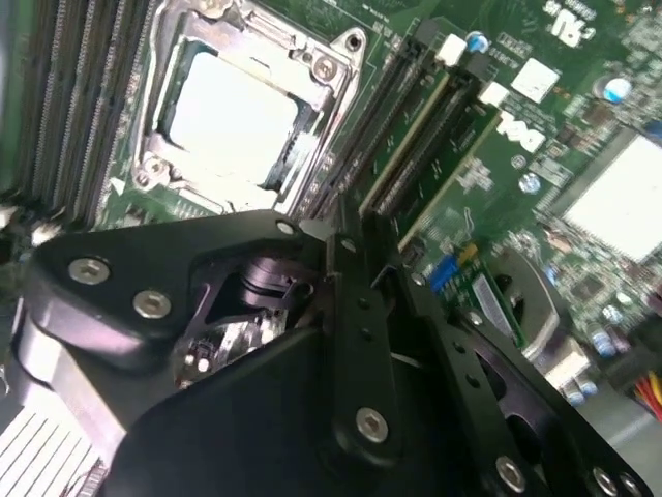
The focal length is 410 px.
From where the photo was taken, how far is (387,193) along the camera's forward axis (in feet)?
0.59

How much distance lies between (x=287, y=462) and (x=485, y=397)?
44 mm

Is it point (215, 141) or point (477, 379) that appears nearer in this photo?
point (477, 379)

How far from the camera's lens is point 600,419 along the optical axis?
221mm

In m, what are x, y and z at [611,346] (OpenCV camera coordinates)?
(0.143, 0.051, 0.206)

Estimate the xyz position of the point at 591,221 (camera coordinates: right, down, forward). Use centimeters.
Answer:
(11.0, -1.0, 17.1)

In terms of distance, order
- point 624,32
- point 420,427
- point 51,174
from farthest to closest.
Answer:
1. point 51,174
2. point 624,32
3. point 420,427

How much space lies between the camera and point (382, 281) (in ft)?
0.42

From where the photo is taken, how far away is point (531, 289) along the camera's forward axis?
0.14 meters

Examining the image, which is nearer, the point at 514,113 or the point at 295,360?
the point at 295,360

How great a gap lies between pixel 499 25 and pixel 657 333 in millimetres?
163

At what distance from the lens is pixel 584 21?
0.14 meters

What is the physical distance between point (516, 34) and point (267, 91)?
94mm

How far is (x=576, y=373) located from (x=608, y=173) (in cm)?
12.1

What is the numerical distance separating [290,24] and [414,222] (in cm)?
8.5

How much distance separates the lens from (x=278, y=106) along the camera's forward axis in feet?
0.52

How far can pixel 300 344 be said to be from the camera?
0.08m

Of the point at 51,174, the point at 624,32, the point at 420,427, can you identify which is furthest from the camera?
the point at 51,174

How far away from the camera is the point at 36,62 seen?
160 millimetres

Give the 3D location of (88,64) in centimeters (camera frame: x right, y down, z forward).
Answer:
(-9.5, -7.1, 16.0)

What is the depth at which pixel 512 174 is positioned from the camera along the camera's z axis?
17.3 centimetres

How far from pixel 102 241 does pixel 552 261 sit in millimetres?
188

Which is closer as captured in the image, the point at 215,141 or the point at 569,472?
the point at 569,472
